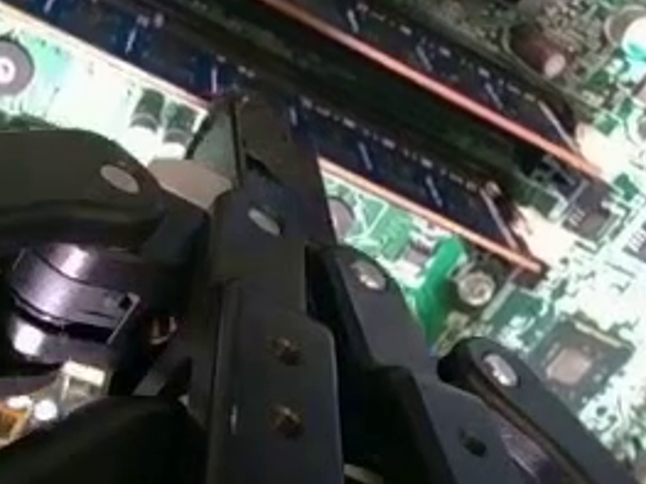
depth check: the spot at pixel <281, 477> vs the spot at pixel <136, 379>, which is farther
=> spot at pixel <136, 379>
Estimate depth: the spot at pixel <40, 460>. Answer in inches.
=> 2.9
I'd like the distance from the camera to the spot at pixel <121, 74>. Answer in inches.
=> 7.5
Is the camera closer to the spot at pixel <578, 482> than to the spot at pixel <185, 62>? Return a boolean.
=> True
